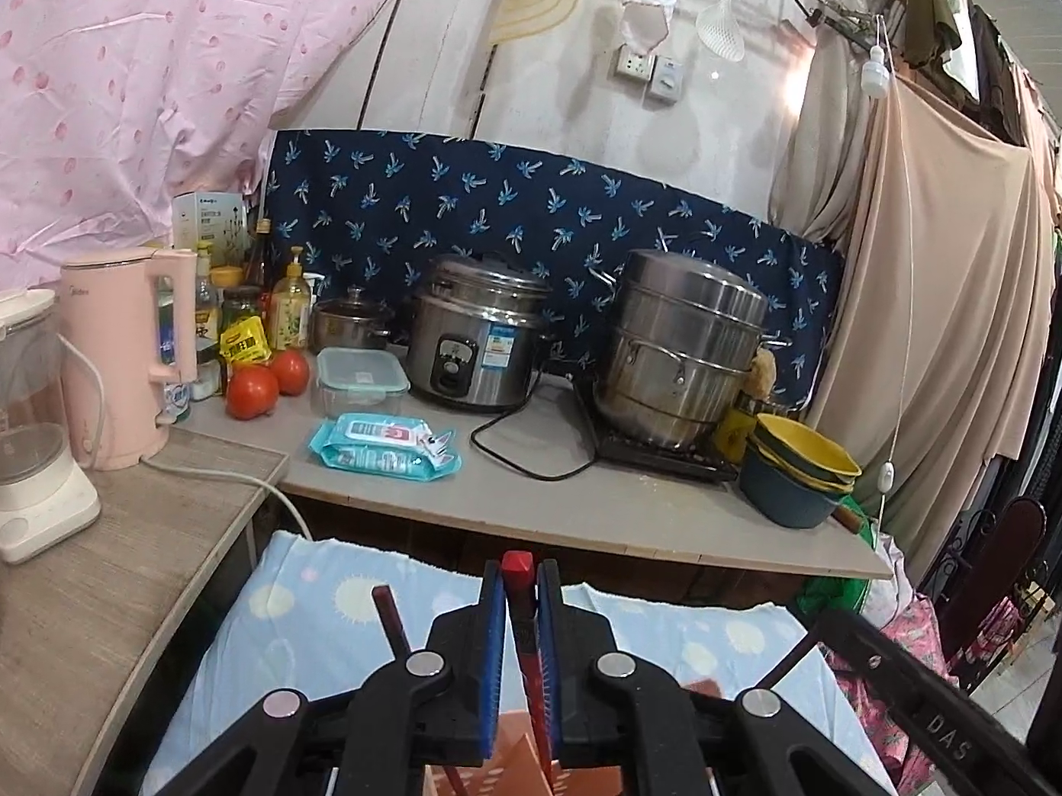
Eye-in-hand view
Which way the rice cooker moves to reach the stacked steamer pot at (683,353), left or right in the image: right.
the kettle is the destination; in depth from the camera, the rice cooker goes closer
Carrying the kettle to the stacked steamer pot at (683,353) means a horizontal move to the right in the frame.
versus the stacked steamer pot at (683,353), the kettle in camera depth: closer
